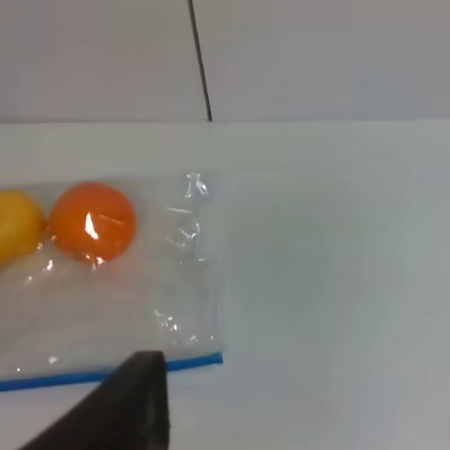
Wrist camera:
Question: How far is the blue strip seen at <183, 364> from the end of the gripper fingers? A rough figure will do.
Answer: It's 397 millimeters.

